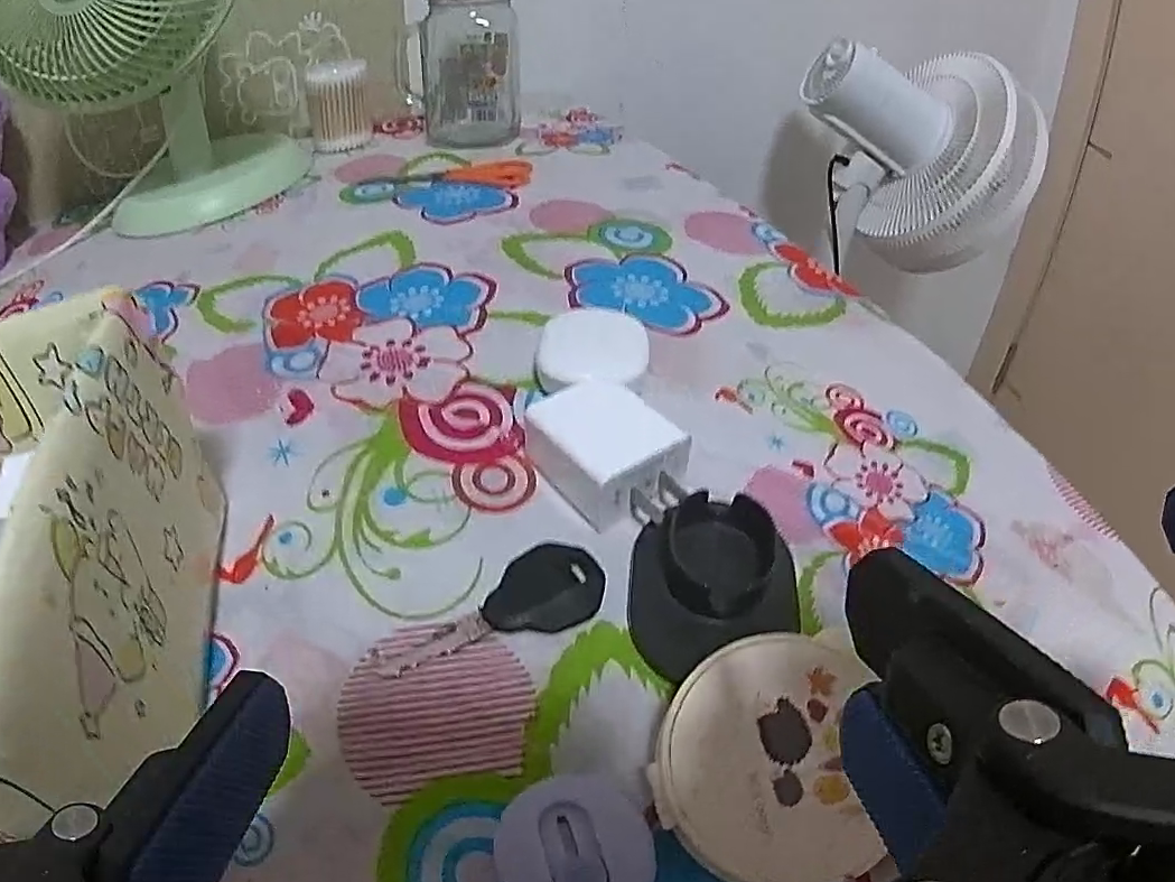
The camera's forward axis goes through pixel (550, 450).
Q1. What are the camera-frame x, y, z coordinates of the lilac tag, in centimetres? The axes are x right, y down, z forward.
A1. 0.3, 8.8, 14.7

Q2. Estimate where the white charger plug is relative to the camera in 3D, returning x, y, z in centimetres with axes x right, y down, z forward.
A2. 1.5, -0.9, 22.1

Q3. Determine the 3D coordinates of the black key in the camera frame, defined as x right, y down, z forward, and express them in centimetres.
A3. -0.5, 3.3, 20.9

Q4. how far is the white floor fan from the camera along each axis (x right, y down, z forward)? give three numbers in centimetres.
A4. 38.9, -35.6, 59.7

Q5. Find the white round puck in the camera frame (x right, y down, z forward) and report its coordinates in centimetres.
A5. 1.2, -4.8, 26.9

